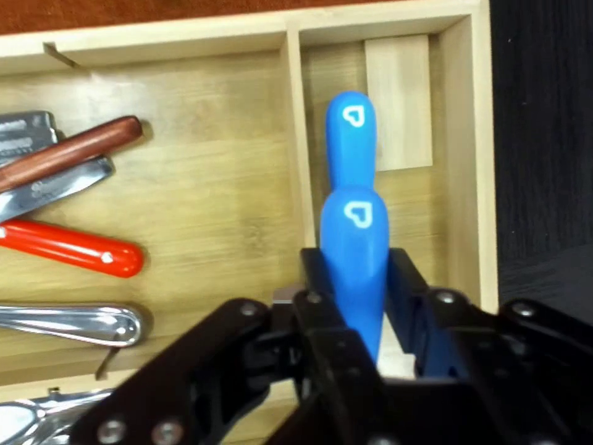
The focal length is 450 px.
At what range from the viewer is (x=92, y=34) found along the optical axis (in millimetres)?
187

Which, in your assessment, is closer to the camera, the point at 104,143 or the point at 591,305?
the point at 104,143

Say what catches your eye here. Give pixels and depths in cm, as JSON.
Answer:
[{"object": "red handle", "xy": [65, 245], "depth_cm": 22.4}, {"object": "wooden handle", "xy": [33, 166], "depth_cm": 20.9}, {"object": "small blue spoon", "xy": [355, 240], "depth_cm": 16.5}, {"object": "matching blue-handled spoon", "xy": [351, 139], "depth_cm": 20.2}, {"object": "divider", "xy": [295, 143], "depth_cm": 20.5}, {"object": "wooden tray", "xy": [485, 161], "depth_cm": 21.0}]

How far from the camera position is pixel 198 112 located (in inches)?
9.11

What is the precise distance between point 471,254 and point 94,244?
18.7 centimetres

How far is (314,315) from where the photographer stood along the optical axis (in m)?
0.118

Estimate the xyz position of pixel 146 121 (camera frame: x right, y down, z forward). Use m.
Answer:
(-0.077, -0.052, 0.229)

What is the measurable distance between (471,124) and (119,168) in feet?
0.571

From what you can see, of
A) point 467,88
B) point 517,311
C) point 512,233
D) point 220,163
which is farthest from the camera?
point 512,233

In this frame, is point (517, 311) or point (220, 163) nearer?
point (517, 311)

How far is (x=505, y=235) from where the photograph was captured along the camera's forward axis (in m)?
0.951

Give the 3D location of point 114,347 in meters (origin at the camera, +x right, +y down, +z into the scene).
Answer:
(-0.100, 0.069, 0.243)

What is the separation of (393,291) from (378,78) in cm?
11.8

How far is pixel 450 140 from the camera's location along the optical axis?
9.00 inches

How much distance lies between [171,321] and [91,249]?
0.060m

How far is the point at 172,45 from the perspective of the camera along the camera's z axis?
0.197 m

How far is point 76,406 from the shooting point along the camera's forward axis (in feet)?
0.780

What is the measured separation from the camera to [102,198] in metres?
0.234
